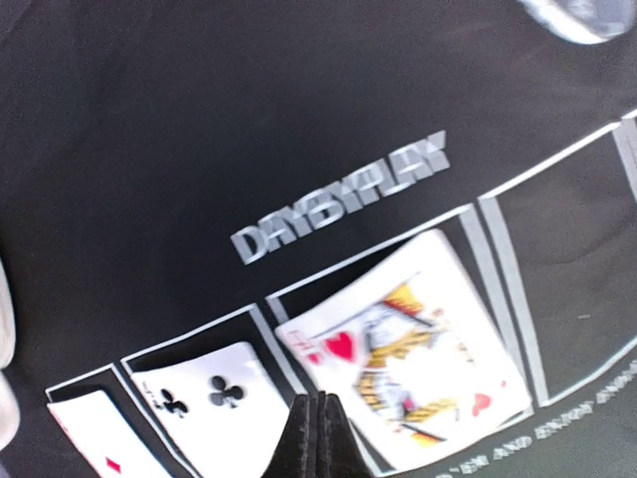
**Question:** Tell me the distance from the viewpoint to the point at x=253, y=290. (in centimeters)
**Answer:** 11.0

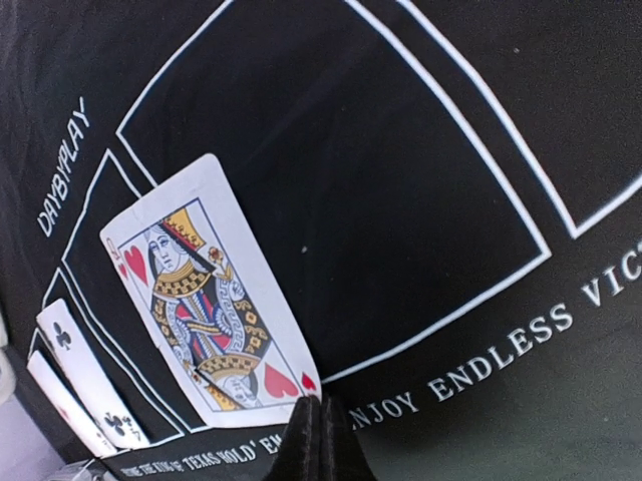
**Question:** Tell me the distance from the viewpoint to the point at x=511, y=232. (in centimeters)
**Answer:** 6.4

